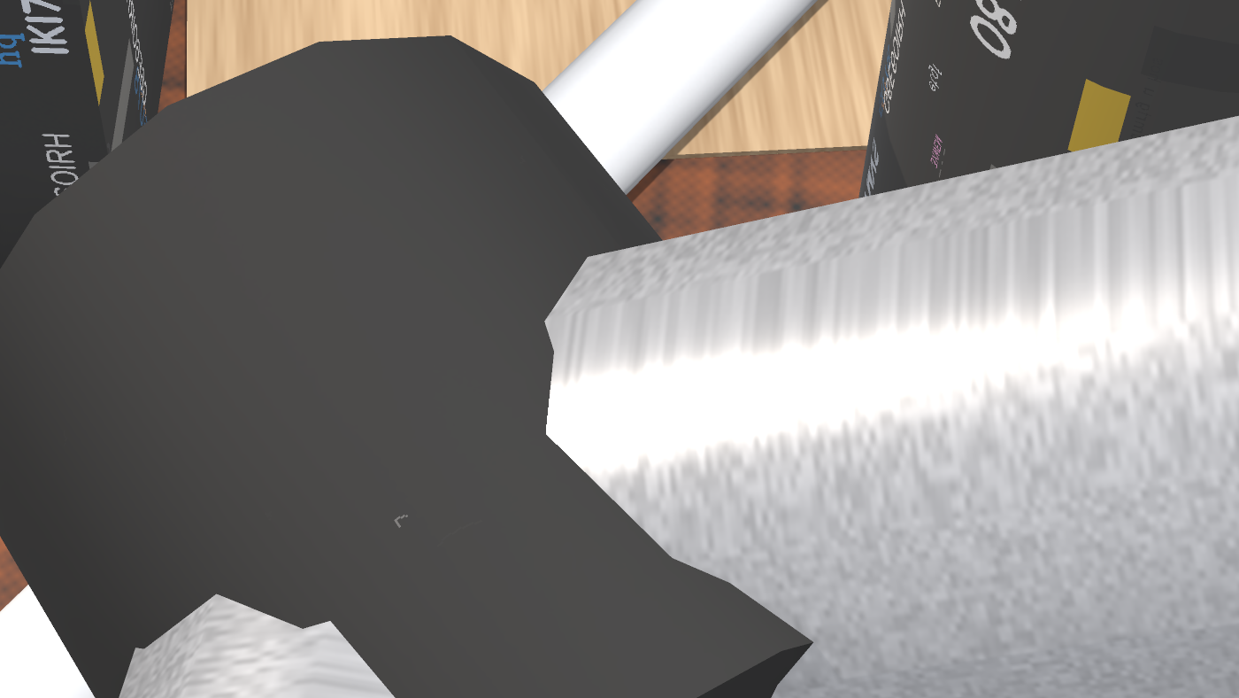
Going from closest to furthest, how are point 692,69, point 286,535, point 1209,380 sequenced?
point 1209,380
point 286,535
point 692,69

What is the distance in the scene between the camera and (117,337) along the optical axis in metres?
0.298

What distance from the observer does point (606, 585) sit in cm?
27.2

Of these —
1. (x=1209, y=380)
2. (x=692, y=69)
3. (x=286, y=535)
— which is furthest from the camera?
(x=692, y=69)

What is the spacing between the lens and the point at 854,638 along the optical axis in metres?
0.269

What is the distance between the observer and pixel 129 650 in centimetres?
29.6

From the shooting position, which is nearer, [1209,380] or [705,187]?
[1209,380]

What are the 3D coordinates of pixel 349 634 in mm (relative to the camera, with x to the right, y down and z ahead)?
(-28, 29, 275)

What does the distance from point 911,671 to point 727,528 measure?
0.92 inches

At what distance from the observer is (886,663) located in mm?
269

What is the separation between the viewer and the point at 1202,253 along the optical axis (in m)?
0.258

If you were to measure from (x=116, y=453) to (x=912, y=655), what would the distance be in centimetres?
9.2

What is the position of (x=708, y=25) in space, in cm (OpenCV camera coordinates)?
(1.7, -6.1, 50.9)

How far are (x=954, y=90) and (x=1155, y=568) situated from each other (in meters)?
0.151

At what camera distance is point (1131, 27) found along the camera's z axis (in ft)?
1.182

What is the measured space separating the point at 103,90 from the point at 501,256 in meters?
0.183

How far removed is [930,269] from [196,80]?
0.284m

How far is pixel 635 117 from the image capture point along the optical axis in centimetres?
49.6

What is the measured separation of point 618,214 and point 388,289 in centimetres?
3.9

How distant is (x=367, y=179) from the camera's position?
302 millimetres

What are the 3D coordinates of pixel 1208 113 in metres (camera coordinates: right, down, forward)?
(0.081, -0.032, 0.368)

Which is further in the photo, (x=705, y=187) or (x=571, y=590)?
(x=705, y=187)
